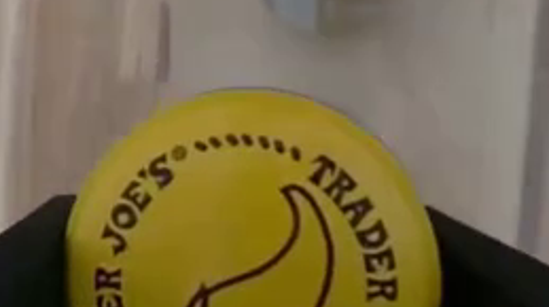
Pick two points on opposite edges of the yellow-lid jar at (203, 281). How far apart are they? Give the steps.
Physical span ~ 4.6 cm
Edges: (66, 281), (439, 281)
Span in the image = 439 - 66 = 373 px
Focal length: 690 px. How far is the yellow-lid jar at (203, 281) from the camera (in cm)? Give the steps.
Depth = focal length * physical span / span in the image = 690 * 4.6 / 373 = 8.5 cm
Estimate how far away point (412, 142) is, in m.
0.222
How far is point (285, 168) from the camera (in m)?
0.083
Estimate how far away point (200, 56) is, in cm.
23.5
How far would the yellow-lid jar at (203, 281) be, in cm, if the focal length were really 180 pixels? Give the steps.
Depth = focal length * physical span / span in the image = 180 * 4.6 / 373 = 2.2 cm
